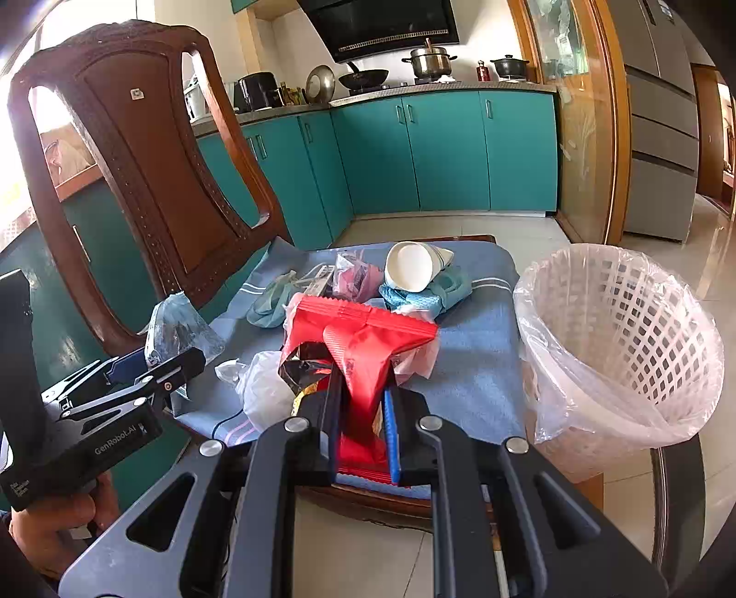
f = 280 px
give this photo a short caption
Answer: clearing litter off a chair in a kitchen
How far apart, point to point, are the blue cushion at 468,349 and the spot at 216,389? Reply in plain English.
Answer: Somewhere around 292 millimetres.
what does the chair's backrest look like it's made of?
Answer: it looks like dark, carved wood.
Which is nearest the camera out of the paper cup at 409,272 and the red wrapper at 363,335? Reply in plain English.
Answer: Closer: the red wrapper
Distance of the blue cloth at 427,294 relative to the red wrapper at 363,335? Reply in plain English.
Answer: About 194 millimetres apart.
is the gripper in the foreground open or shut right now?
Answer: it's mostly closed, with its fingertips pinching something.
